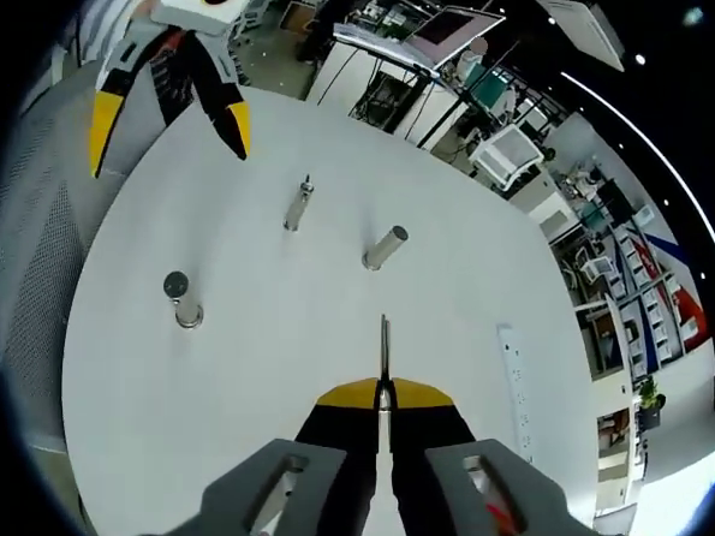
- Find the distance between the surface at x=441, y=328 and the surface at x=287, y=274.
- 0.20 m.
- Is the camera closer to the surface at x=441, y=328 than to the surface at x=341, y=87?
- Yes.
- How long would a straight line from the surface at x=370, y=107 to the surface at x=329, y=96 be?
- 0.69 m.
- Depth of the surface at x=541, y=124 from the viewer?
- 3.82 m.
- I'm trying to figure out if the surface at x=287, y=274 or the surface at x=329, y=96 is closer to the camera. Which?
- The surface at x=287, y=274.
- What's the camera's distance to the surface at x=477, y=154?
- 1.85 m.
